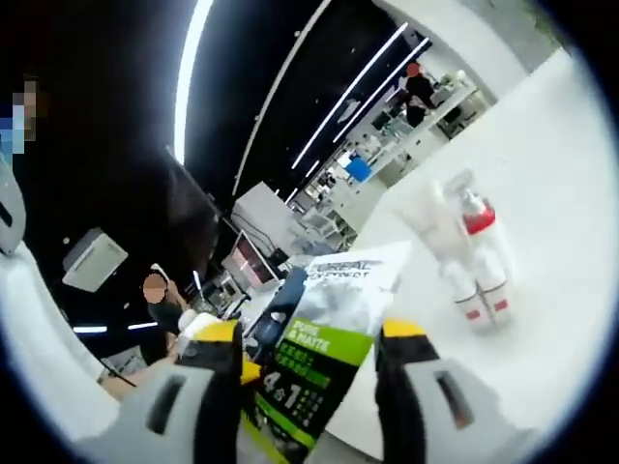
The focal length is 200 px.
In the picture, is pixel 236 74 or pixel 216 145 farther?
pixel 216 145

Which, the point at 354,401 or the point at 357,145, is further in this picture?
the point at 357,145

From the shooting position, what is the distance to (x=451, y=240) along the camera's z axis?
177mm

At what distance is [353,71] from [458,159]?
423.6 cm

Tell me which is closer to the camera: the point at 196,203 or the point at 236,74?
the point at 196,203

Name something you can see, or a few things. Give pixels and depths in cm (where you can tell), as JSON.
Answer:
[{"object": "white table", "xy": [571, 290]}, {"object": "red cap", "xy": [480, 221], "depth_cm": 13.9}, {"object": "person", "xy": [160, 295]}]

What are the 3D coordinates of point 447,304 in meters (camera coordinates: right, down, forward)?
(0.210, 0.112, 0.237)

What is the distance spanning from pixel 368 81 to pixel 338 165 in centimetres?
255.7

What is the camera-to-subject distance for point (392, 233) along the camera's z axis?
638 millimetres

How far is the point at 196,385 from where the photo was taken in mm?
46

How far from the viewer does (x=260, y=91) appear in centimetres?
232.2

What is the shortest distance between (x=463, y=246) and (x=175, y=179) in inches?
31.74

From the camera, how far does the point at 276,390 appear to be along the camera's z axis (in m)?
0.10

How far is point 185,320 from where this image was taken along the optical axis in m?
0.22

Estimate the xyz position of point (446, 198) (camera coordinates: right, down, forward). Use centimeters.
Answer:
(13.7, -3.2, 16.5)

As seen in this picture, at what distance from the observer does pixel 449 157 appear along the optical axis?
66.0 cm

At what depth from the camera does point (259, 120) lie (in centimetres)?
279.9

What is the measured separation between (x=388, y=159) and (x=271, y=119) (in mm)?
2217
